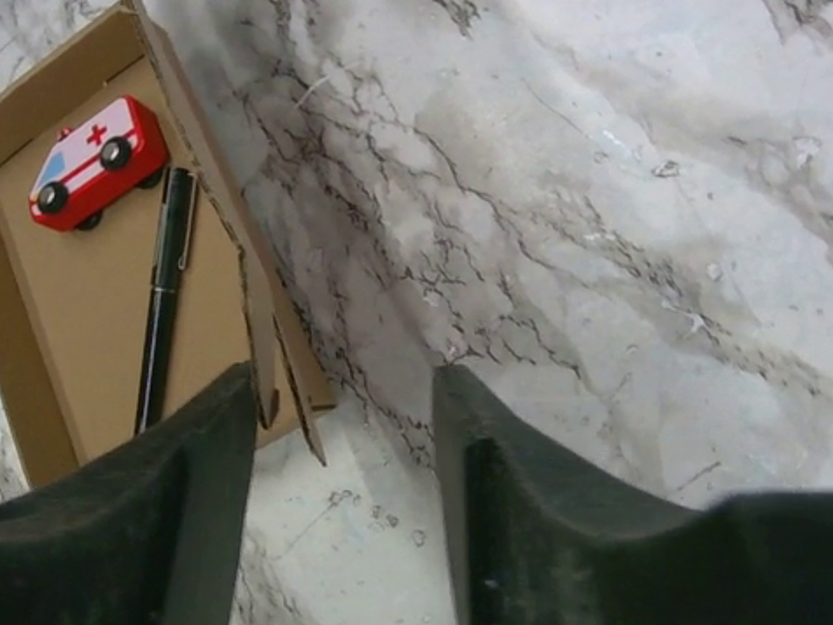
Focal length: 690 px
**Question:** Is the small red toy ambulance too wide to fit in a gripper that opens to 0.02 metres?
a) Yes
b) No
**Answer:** a)

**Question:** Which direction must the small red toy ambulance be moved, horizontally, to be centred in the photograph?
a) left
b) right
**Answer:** b)

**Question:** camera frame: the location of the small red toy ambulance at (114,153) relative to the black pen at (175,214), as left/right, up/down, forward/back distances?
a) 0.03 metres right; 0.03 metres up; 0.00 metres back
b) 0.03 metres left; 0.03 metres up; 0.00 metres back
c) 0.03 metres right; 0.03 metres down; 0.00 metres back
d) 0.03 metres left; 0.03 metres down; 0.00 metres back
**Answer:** b)

